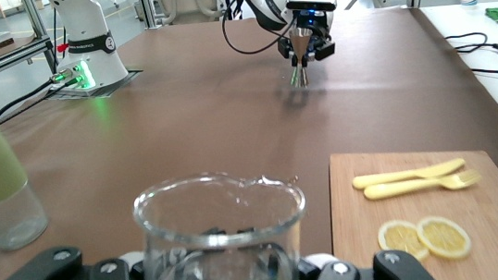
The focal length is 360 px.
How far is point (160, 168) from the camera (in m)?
0.65
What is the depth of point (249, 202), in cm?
15.9
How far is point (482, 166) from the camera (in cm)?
51.5
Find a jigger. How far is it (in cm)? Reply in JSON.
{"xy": [300, 35], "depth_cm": 79.2}
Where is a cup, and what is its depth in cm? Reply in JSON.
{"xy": [222, 252], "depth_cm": 10.8}
